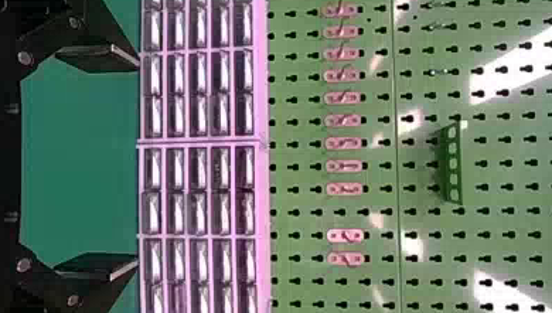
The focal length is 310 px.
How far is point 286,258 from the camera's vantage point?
66.7 centimetres

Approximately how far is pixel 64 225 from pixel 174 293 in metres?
0.237

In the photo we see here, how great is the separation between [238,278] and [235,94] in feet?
1.062

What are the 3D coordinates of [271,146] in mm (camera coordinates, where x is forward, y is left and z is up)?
(702, 11, 22)

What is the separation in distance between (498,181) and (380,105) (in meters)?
0.295

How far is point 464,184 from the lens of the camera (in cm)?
57.0

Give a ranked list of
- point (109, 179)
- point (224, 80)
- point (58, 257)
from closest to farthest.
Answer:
point (58, 257), point (109, 179), point (224, 80)

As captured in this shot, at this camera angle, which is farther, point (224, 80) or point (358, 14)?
point (358, 14)

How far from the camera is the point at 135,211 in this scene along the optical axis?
0.544 meters

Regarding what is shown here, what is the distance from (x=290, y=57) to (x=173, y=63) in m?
0.279

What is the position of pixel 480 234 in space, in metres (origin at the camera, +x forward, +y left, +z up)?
(0.645, -0.439, -0.168)

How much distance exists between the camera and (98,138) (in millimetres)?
457

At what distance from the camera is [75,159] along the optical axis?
1.340ft

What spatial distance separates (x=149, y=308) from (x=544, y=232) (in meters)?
0.794

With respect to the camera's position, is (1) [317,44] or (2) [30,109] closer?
(2) [30,109]

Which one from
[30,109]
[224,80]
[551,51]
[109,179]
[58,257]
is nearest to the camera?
[30,109]

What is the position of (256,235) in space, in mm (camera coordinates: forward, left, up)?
(527, 33, -137)

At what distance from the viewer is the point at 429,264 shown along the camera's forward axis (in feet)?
2.092

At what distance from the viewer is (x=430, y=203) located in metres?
0.645

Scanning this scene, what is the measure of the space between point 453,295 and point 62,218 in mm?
722

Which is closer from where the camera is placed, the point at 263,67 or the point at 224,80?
the point at 224,80

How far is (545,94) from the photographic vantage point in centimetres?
63.4

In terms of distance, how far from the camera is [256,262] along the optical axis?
0.523 metres
